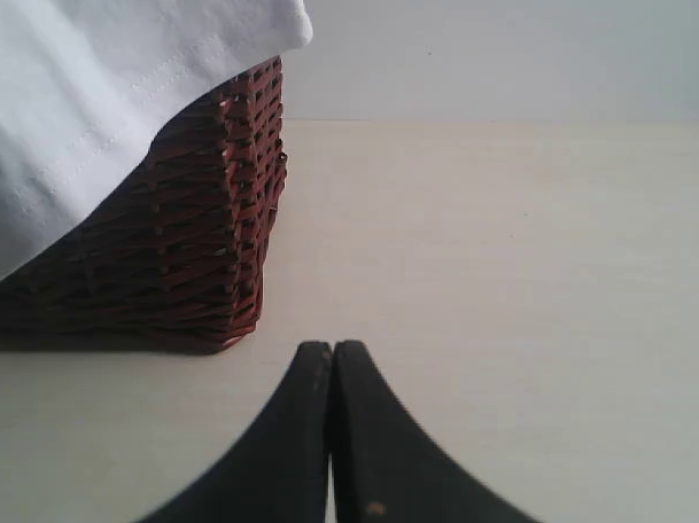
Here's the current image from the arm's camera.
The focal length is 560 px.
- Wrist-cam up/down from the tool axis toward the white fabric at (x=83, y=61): up
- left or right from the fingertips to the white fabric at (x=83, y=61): left
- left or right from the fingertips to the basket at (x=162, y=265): left
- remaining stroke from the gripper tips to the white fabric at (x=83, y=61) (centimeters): 10.5
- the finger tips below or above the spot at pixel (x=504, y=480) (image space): above
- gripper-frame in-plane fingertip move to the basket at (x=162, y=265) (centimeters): left by 9.2, down by 6.1
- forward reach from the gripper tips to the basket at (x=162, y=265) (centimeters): 19.1
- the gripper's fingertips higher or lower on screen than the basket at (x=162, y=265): lower
